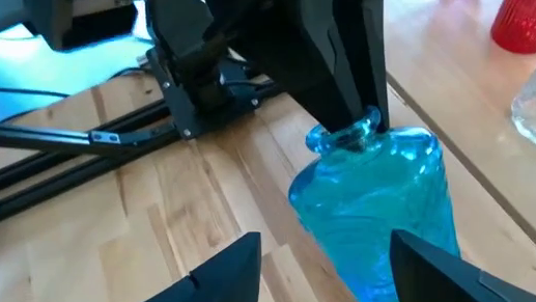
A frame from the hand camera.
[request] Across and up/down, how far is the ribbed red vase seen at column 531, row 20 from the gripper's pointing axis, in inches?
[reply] Right: 8.0 in, up: 3.6 in
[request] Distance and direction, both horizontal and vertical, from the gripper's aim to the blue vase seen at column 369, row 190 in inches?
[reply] Right: 0.7 in, up: 0.4 in
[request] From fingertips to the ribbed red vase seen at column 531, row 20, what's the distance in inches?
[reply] 13.0 in
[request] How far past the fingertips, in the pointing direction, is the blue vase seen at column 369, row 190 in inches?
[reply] 0.9 in
